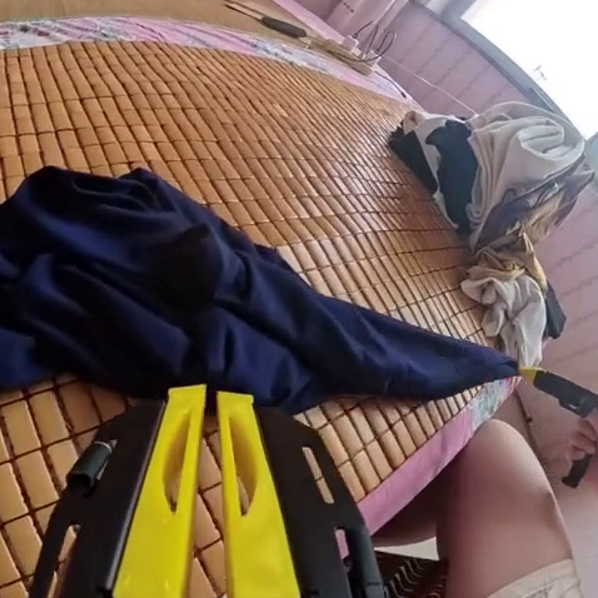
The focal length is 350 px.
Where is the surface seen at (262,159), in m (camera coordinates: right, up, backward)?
(-0.039, 0.176, -0.434)

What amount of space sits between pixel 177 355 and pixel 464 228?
0.606 m

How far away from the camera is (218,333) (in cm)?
22.2

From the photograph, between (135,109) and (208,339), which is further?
(135,109)

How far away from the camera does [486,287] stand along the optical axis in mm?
528

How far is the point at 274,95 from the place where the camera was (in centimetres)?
56.7

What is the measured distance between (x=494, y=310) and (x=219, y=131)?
46.6cm

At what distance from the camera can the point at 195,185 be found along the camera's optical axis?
34.7 centimetres

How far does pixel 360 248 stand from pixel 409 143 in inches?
15.07

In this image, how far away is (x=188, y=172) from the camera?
1.168 feet

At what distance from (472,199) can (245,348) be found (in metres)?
0.554

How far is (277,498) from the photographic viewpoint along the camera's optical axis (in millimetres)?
74

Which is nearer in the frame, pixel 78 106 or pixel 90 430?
pixel 90 430

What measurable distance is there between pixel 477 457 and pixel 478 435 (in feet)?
0.122

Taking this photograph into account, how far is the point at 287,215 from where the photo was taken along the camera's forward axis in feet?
1.294

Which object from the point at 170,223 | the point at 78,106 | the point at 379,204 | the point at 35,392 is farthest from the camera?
the point at 379,204

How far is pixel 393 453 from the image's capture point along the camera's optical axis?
29.8 cm

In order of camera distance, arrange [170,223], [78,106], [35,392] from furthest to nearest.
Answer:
1. [78,106]
2. [170,223]
3. [35,392]

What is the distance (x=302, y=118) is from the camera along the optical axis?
563 millimetres

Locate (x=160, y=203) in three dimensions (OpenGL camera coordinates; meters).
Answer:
(-0.109, 0.083, -0.274)

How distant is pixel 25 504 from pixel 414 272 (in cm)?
48.8

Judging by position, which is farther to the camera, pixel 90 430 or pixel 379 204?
pixel 379 204

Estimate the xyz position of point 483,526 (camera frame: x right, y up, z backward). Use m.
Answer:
(0.212, -0.220, -0.302)
